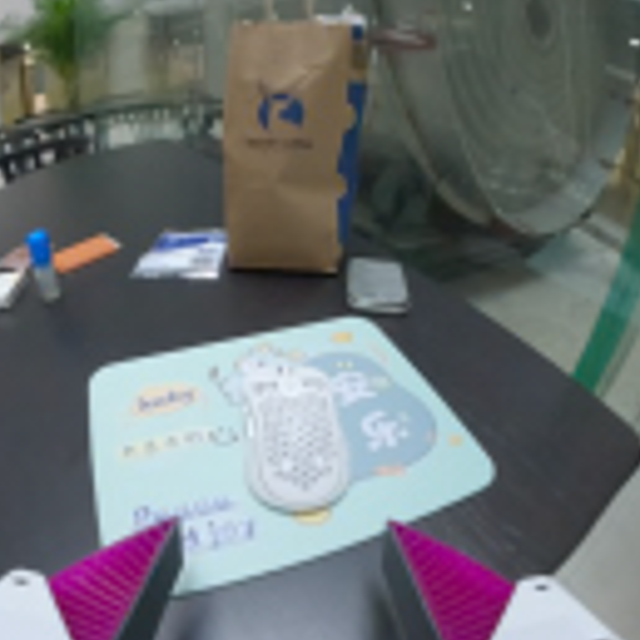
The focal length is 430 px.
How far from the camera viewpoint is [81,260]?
51.4 cm

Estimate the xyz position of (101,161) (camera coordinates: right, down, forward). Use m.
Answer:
(-0.612, -0.478, 1.081)

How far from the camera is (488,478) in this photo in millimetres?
273

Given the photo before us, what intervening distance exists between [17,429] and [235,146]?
33.9 centimetres

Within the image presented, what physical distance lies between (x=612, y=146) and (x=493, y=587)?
39.5cm

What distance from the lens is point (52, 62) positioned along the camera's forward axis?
10.395 feet

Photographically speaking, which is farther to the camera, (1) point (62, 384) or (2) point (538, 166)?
(2) point (538, 166)

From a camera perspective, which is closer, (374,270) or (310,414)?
(310,414)

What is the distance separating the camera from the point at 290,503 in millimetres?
240

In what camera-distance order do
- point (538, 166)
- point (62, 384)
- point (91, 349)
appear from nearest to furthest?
point (62, 384) → point (91, 349) → point (538, 166)

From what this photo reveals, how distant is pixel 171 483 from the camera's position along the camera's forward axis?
9.94 inches

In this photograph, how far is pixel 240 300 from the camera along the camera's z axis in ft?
1.476

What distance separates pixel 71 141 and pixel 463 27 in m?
1.489

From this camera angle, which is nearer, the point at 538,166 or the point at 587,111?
the point at 587,111

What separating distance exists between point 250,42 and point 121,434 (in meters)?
0.383

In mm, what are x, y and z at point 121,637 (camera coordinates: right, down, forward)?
(-48, 77, 77)

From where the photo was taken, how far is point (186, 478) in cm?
25.8

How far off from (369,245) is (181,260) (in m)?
0.248

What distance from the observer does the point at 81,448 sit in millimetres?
268

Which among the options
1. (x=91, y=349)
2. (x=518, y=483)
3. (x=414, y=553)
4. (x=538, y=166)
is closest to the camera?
(x=414, y=553)

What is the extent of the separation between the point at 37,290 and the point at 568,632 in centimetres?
57.3

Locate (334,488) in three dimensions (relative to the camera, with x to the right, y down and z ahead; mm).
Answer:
(10, 101, 248)

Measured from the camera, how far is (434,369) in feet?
1.225
